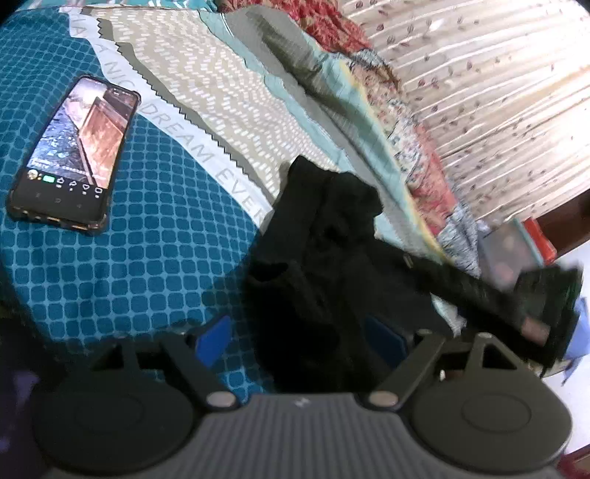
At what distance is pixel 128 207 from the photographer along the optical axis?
0.16m

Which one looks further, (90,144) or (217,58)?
(217,58)

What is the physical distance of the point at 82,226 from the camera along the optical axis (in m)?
0.13

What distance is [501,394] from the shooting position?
0.166 ft

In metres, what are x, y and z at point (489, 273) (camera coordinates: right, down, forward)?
(1.015, 0.107, 1.241)

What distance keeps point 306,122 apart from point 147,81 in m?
0.36

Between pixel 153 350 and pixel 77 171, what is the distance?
143mm

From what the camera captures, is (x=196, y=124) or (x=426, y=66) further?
(x=426, y=66)

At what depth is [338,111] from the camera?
649 mm

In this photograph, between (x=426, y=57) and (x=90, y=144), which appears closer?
(x=90, y=144)

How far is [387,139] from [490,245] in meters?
1.21

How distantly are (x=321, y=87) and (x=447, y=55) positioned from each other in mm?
898

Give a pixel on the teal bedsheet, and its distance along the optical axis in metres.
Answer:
(129,265), 0.147 metres

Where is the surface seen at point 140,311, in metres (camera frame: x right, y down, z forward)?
(-0.096, 0.035, 0.141)

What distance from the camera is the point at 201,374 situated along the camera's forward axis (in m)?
0.07

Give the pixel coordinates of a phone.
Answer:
[75,155]

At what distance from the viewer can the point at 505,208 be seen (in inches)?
54.73

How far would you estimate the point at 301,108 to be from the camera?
1.778ft

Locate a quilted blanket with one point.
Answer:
(332, 110)

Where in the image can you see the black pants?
(325, 265)

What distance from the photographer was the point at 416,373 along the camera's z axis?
6.9 cm
